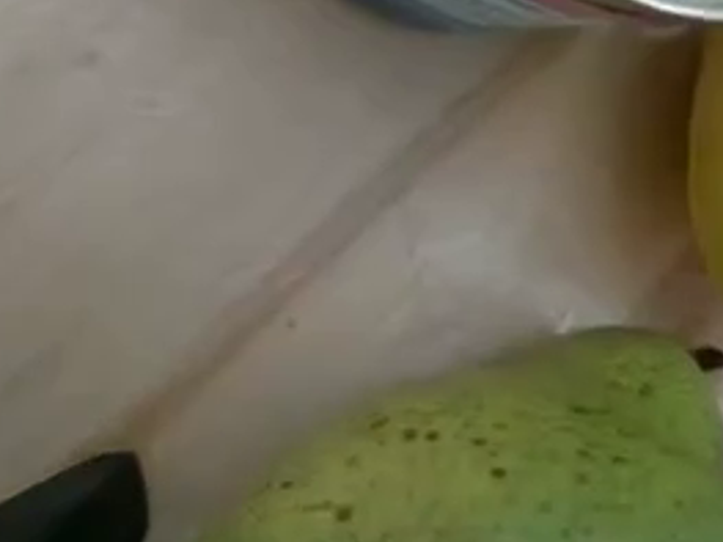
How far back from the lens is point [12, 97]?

0.094 m

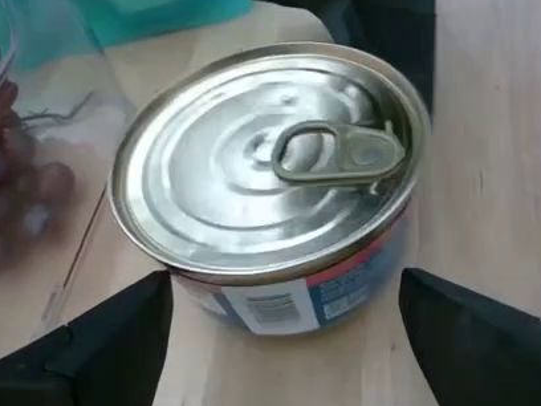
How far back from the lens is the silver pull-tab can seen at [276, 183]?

0.112 m

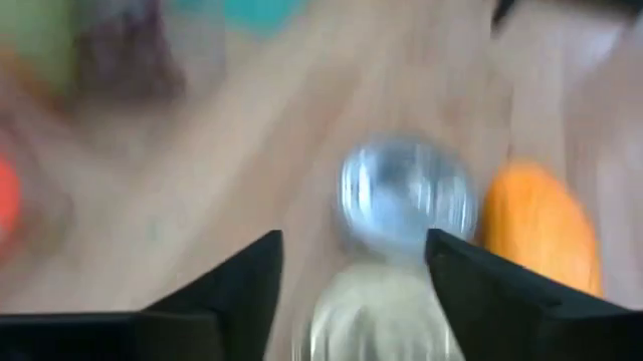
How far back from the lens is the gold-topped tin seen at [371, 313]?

0.191 m

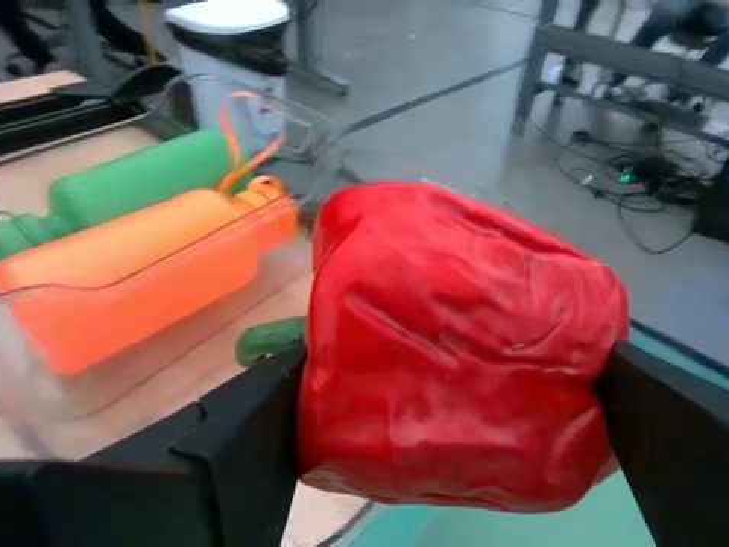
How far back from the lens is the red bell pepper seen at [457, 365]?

0.076 m

